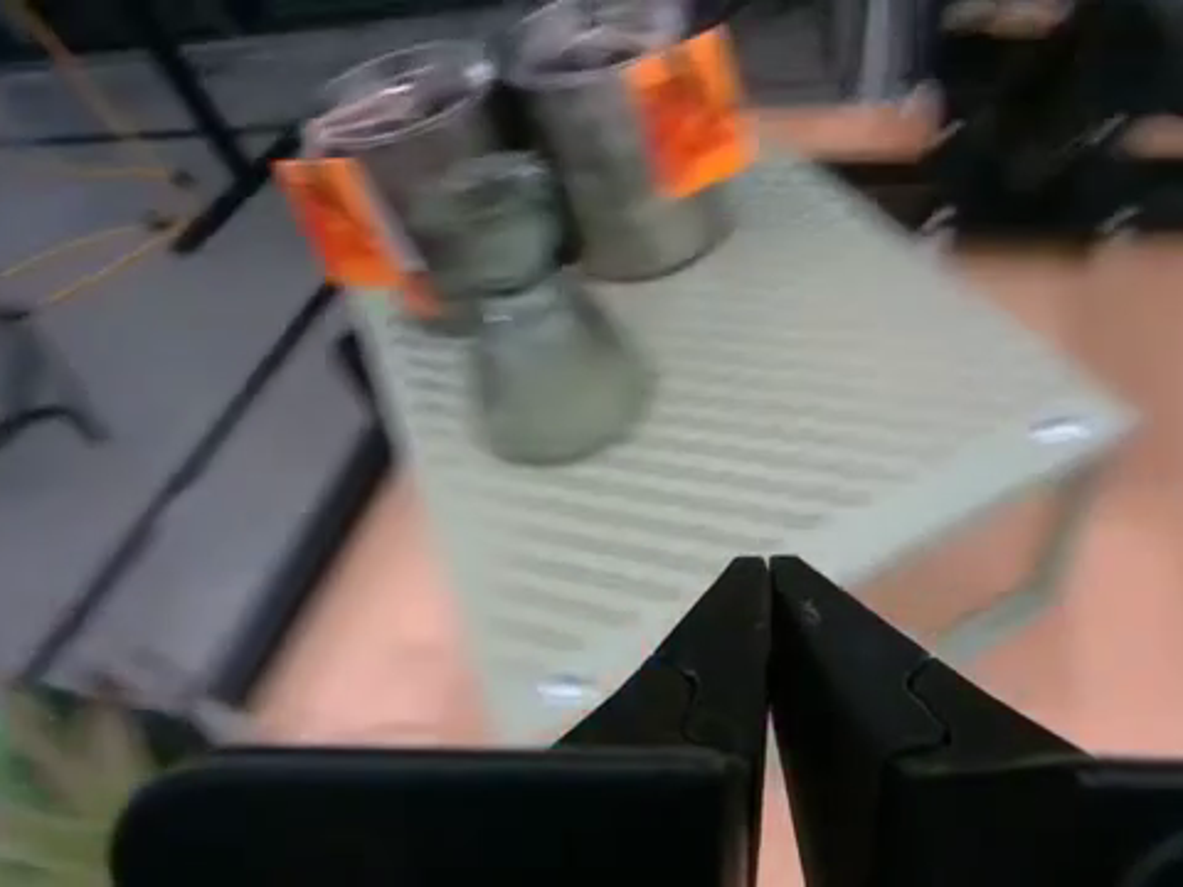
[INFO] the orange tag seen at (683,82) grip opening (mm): 36
